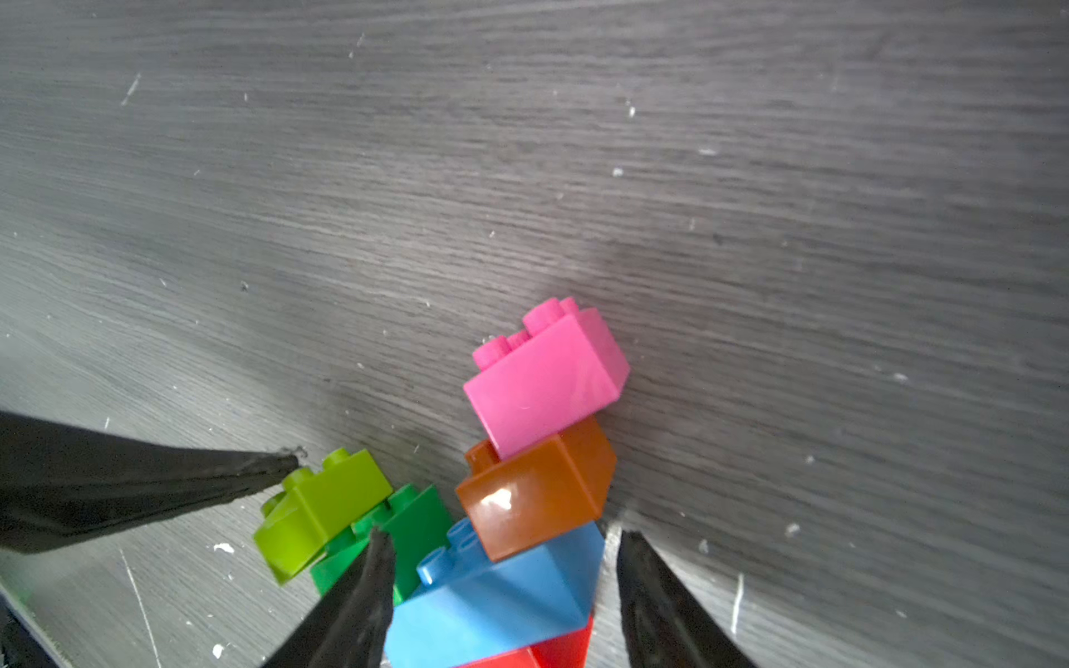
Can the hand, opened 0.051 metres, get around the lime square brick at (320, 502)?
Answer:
yep
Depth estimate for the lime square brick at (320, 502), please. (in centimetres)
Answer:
11.7 centimetres
